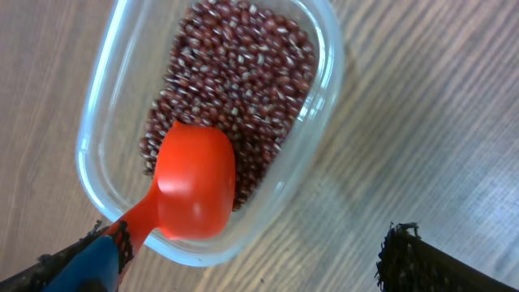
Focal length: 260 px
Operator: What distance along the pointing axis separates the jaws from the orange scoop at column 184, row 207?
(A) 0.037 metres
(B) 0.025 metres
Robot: (A)
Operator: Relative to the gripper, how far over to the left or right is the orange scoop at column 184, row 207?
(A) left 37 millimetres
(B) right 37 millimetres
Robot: (A)
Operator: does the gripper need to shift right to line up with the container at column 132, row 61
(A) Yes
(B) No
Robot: (B)
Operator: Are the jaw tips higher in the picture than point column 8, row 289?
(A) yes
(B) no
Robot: (A)
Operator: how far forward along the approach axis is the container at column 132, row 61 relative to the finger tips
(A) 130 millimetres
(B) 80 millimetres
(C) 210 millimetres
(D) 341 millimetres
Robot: (B)
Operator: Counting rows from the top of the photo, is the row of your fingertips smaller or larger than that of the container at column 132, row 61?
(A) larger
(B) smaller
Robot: (A)
